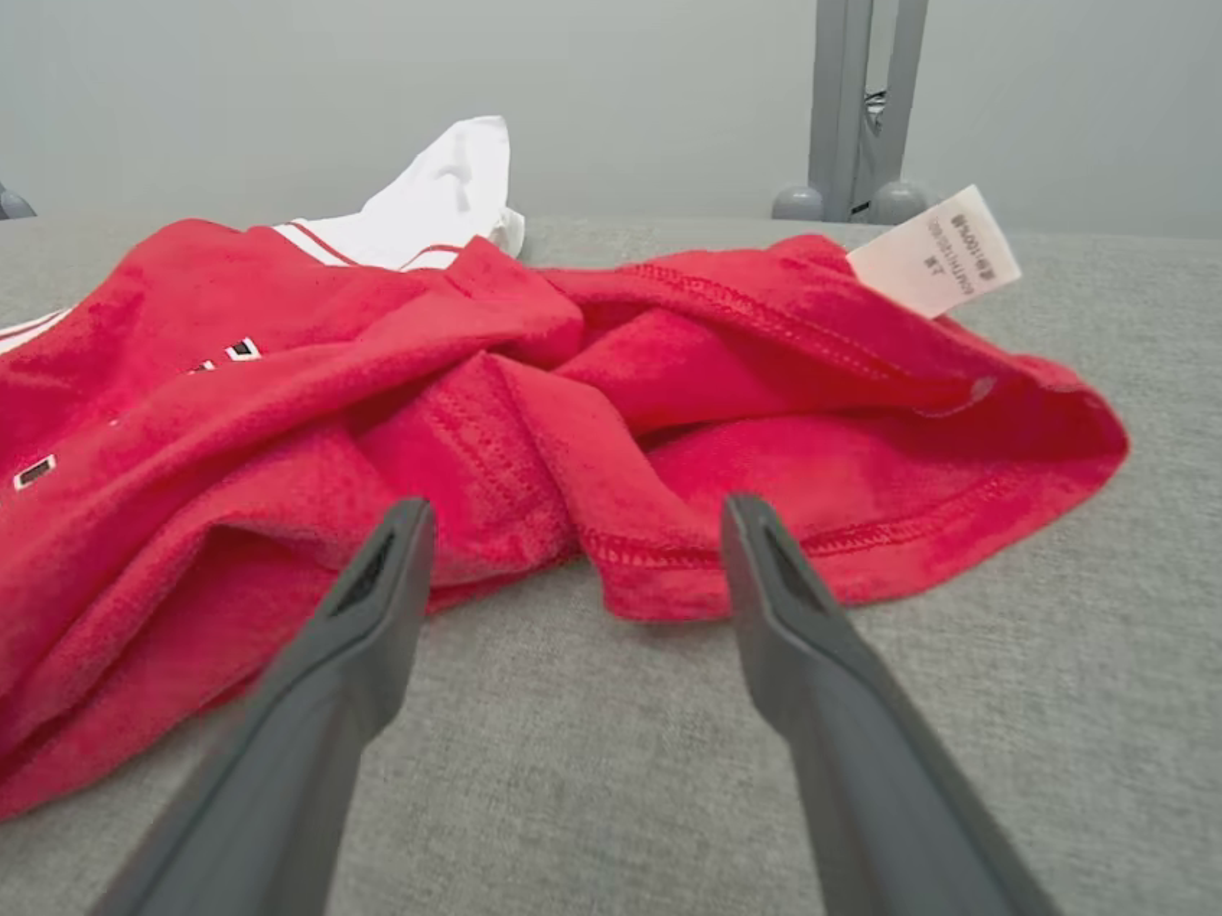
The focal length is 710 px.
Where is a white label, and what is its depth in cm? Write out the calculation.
Position in the image: (937, 261)
Edges: (910, 220), (957, 304)
Size in the image = √((957 − 910)² + (304 − 220)²) = 96 px
True size ≈ 2.3 cm
Distance from the camera = focal length × true size / size in the image = 710 × 2.3 / 96 = 17.0 cm
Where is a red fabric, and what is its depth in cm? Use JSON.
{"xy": [551, 398], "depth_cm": 14.7}
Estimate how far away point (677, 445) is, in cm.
17.5
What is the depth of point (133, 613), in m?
0.130
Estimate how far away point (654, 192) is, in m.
0.594
